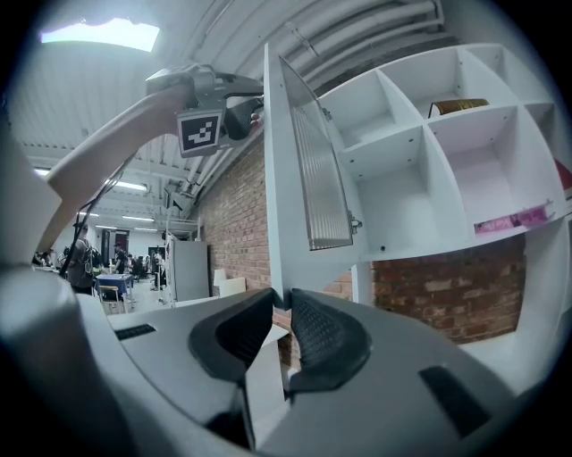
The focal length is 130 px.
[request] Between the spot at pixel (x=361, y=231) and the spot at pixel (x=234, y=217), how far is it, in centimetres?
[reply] 135.7 cm
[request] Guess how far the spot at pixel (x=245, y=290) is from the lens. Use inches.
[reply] 47.5 in
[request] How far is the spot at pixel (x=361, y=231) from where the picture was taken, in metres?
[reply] 0.409 m
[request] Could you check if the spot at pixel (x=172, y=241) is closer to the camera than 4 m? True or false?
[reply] True
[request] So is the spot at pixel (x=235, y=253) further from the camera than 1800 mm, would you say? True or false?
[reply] False
